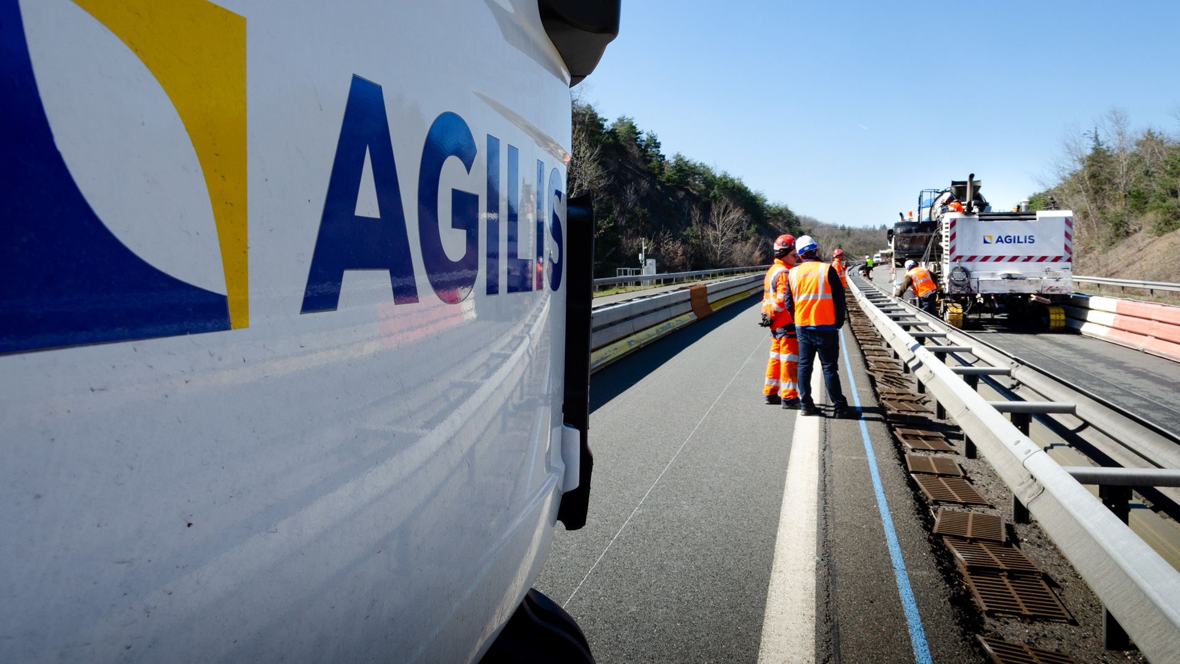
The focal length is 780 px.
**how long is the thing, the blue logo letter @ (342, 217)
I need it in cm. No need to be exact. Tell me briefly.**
around 30 cm

